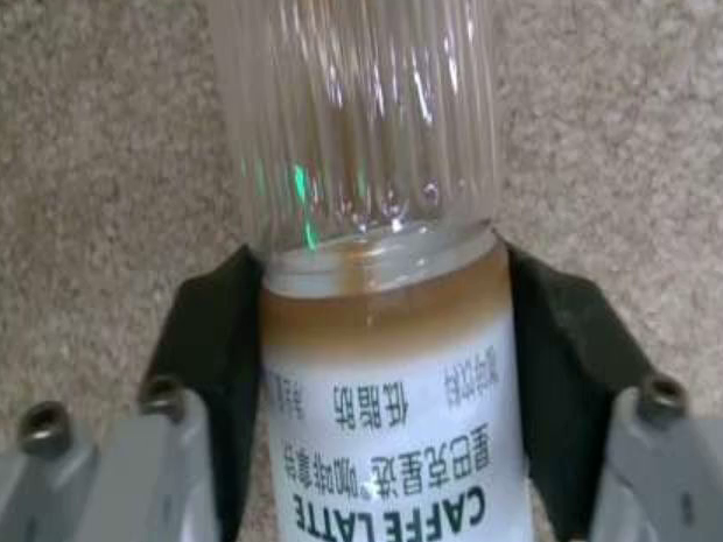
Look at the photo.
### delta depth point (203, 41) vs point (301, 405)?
Around 0.026 m

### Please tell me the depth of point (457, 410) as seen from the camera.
Around 0.093 m

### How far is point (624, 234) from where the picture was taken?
Around 0.140 m

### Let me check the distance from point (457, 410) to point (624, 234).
Around 0.071 m

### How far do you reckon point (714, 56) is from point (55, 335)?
Around 0.161 m

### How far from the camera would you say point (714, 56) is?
Around 0.137 m

